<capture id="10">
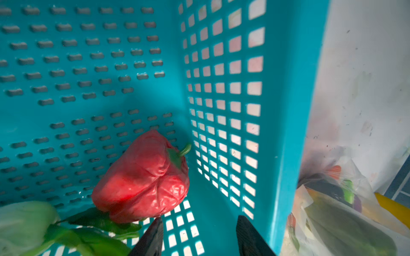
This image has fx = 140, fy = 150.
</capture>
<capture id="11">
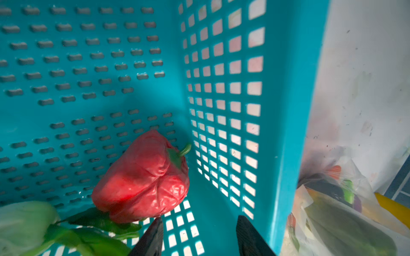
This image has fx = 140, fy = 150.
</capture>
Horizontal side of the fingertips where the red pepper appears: left
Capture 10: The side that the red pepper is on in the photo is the left.
